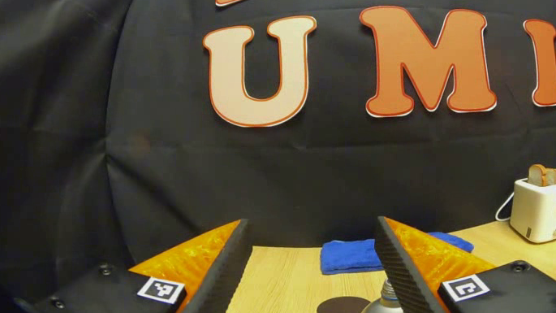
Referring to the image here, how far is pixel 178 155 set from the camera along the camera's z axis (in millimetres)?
635

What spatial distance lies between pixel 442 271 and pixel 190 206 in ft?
2.142

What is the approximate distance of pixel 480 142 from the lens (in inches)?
19.21

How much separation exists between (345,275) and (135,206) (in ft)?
1.891

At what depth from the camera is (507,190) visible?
1.666 ft

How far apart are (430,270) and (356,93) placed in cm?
49.4

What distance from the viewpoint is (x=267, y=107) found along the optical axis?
570 mm

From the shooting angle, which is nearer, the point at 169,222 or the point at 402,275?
the point at 402,275

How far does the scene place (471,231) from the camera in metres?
0.513

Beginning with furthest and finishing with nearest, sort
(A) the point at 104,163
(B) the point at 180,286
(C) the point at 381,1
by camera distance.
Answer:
(A) the point at 104,163, (C) the point at 381,1, (B) the point at 180,286

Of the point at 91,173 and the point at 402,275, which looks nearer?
the point at 402,275

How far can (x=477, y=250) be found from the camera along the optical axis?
40.8 centimetres

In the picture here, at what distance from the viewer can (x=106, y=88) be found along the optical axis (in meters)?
0.627

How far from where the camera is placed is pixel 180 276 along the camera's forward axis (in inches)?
3.51

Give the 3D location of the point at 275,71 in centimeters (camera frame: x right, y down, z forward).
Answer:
(-0.8, -21.9, 56.1)

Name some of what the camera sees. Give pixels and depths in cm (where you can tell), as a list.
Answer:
- folded blue cloth [355,254]: 47.7 cm
- dark round coaster [342,309]
- white toaster [543,208]

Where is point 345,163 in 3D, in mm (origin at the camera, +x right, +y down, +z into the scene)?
(144, 19, 546)

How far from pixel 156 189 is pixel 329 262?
1.582ft
